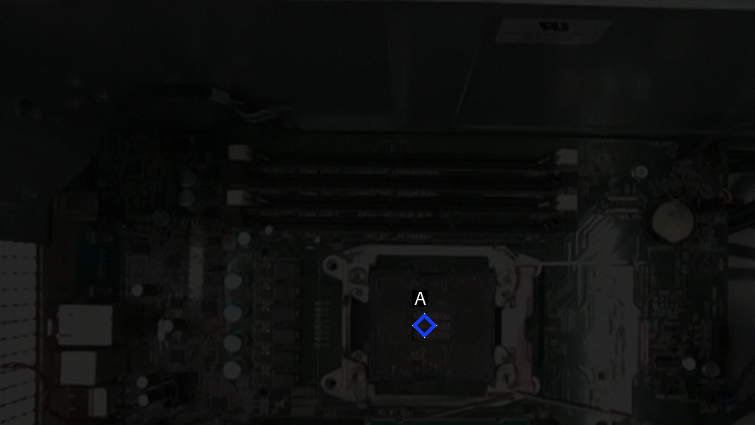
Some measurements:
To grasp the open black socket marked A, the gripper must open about 6.9 cm.
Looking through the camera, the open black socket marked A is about 26.8 cm away.
